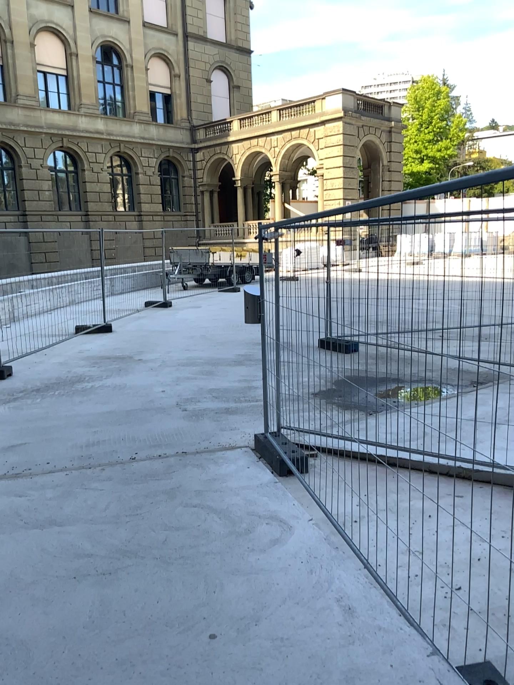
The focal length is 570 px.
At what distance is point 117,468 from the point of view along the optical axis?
446cm

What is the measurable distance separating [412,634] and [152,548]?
140cm

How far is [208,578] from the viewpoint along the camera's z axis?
2664 mm

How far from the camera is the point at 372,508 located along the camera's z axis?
12.4 feet

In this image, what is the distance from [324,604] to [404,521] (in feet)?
4.38

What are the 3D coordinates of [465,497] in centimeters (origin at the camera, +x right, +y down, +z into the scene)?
(138, 107, 375)

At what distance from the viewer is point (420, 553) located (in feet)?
10.5

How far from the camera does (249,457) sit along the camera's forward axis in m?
4.72

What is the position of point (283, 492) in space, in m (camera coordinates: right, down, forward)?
(0.19, 1.07, 3.88)

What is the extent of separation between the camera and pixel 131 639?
2.20 metres

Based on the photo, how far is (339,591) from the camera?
8.22 ft

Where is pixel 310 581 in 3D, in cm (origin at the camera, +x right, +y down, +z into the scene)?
(25, 112, 260)

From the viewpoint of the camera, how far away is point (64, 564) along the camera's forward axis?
2885 mm

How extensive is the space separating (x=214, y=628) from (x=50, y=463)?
2841 millimetres

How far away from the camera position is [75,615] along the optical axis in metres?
2.39
